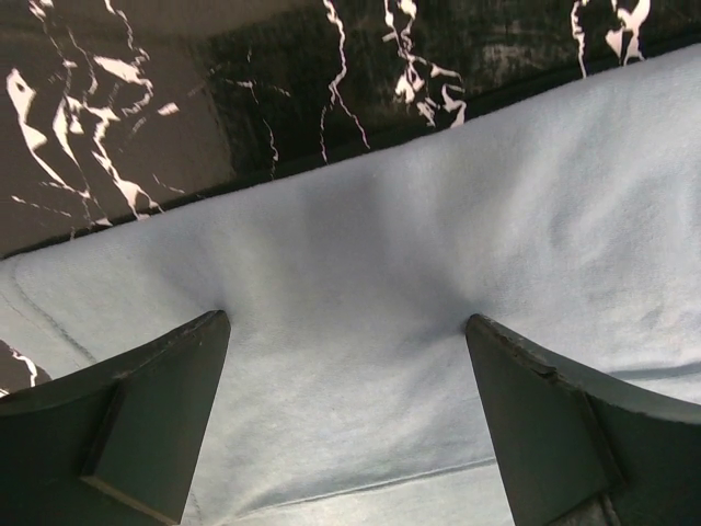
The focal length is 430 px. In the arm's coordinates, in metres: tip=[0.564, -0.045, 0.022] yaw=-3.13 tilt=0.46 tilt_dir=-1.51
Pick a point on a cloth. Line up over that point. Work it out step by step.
Cloth: at (362, 274)
Spot straight below the gripper: (346, 318)
Gap right in the image ≈ 0.004 m
Gap up in the image ≈ 0.018 m
Image right, in the arm's axes = (cos(yaw), sin(yaw)) = (cos(-3.13), sin(-3.13)) = (-1.000, -0.012)
Image up, in the arm's axes = (-sin(yaw), cos(yaw)) = (0.012, -1.000)
Move = gap right × image right + gap up × image up = 0.004 × (-1.000, -0.012) + 0.018 × (0.012, -1.000) = (-0.004, -0.018) m
Target = tip + move = (0.564, -0.045) + (-0.004, -0.018) = (0.560, -0.063) m
Length of the move = √((-0.004)² + (-0.018)²) = 0.018 m
Lined up before the move (within 0.02 m)? 0.018 < 0.02, so yes
